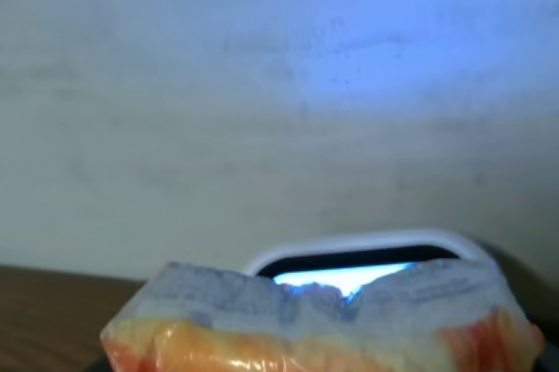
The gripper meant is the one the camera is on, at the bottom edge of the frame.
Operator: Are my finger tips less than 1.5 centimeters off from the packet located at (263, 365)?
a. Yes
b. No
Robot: b
